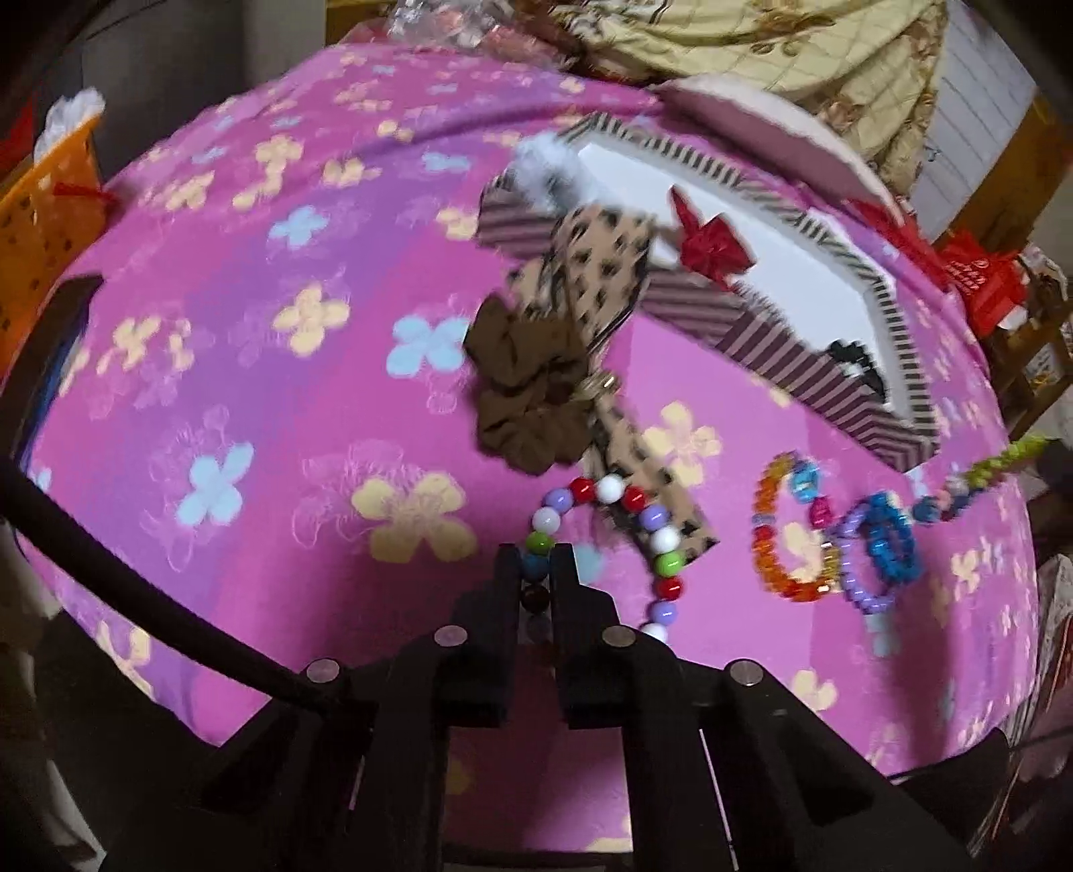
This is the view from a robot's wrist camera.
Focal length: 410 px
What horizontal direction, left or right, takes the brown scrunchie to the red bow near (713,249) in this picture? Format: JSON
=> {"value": "right"}
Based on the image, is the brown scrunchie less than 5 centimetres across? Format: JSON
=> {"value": true}
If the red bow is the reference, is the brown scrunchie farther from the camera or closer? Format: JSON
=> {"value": "closer"}
